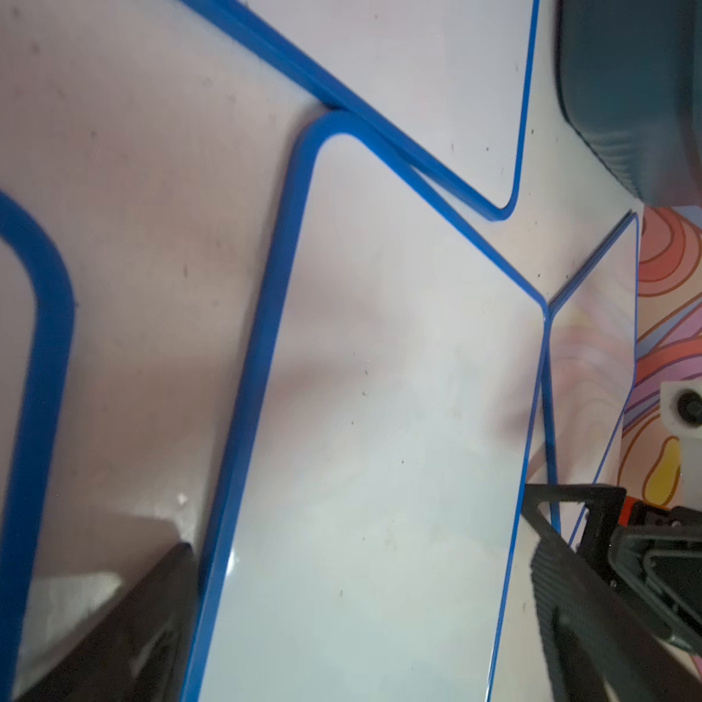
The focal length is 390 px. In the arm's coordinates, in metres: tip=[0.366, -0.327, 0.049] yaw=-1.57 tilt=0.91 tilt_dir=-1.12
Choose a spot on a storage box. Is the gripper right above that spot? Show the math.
Storage box: pixel (640, 91)
Where the gripper would land: (268, 517)
Offset right in the image ≈ 0.216 m
Offset up in the image ≈ 0.167 m
Image right, in the arm's axes = (cos(yaw), sin(yaw)) = (cos(-1.57), sin(-1.57)) = (0.001, -1.000)
Image up, in the arm's axes = (-sin(yaw), cos(yaw)) = (1.000, 0.001)
Move = offset right * image right + offset up * image up = 0.216 * (0.001, -1.000) + 0.167 * (1.000, 0.001) = (0.167, -0.216) m
Target = tip + move = (0.366, -0.327) + (0.167, -0.216) = (0.533, -0.543) m
Length of the move = sqrt(0.167^2 + (-0.216)^2) = 0.273 m
Lined up (within 0.02 m)? 0.273 >= 0.02, so no
